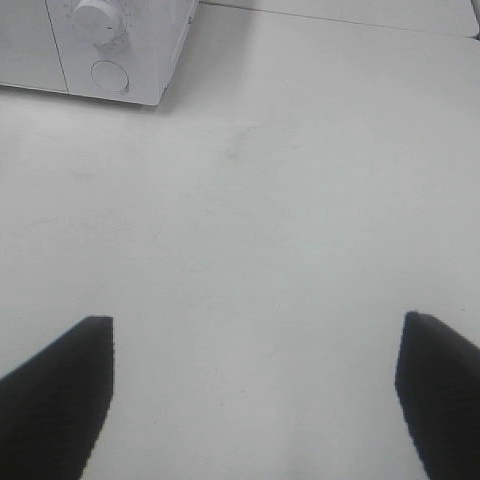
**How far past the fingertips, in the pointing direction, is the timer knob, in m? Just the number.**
0.358

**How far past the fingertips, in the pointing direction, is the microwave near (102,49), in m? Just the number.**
0.393

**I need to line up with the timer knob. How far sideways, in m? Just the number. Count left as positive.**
0.126

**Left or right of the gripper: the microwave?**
left

